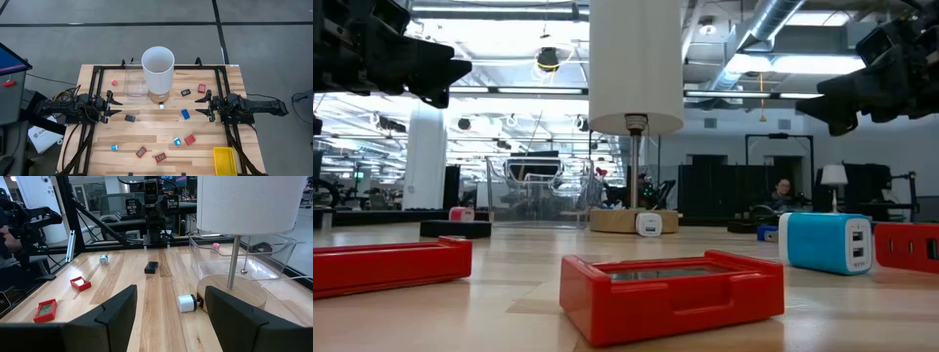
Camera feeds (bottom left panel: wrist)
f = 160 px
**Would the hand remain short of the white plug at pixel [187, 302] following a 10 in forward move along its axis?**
No.

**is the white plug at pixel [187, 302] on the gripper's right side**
Yes.

